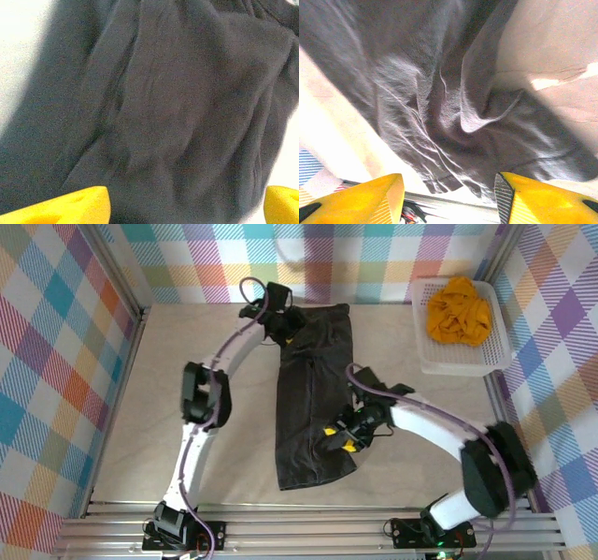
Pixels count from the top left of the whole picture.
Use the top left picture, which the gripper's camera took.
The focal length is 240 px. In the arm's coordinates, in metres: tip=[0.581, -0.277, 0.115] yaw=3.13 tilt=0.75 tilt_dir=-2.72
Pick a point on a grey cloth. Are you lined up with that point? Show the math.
Grey cloth: at (175, 94)
Spot straight below the gripper: (98, 145)
Gap right in the image ≈ 0.062 m
Gap up in the image ≈ 0.030 m
Image right, in the arm's axes = (cos(yaw), sin(yaw)) = (cos(3.13), sin(3.13)) = (-1.000, 0.012)
Image up, in the arm's axes = (-sin(yaw), cos(yaw)) = (-0.012, -1.000)
Move = gap right × image right + gap up × image up = 0.062 × (-1.000, 0.012) + 0.030 × (-0.012, -1.000) = (-0.062, -0.029) m
Target = tip + move = (0.581, -0.277) + (-0.062, -0.029) = (0.519, -0.306) m
Length of the move = √((-0.062)² + (-0.029)²) = 0.068 m
Lined up (within 0.02 m)? 0.068 ≥ 0.02, so no
